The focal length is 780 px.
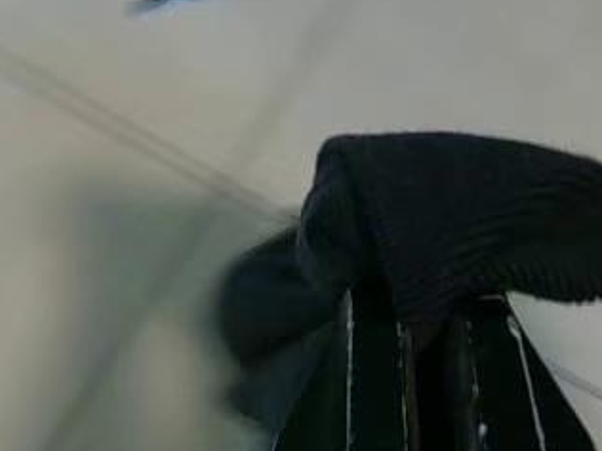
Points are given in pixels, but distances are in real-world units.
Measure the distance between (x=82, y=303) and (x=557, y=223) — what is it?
2.480ft

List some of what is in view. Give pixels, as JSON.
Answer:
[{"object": "black knitted garment", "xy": [486, 219]}]

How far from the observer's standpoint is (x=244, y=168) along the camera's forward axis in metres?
0.83

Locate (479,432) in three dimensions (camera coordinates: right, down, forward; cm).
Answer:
(1.7, 1.9, 7.3)

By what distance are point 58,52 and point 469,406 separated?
86.1 cm

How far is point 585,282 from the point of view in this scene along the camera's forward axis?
9.2 cm

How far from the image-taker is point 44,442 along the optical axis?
2.464 feet

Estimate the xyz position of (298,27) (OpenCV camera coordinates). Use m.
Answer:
(-0.002, -0.226, 0.883)

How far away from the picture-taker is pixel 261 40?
2.875 ft

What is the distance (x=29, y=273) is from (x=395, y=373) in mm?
778

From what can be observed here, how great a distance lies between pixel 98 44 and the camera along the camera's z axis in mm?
868

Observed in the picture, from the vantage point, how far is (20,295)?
31.43 inches

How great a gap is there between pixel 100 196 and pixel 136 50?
17.0 cm

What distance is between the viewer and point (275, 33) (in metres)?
0.88

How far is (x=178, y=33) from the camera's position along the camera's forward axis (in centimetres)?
87.6
